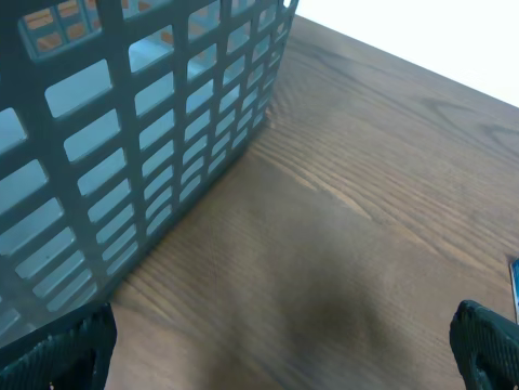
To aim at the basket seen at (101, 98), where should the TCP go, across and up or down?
left by 6.7 cm and up by 4.7 cm
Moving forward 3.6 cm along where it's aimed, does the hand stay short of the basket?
yes
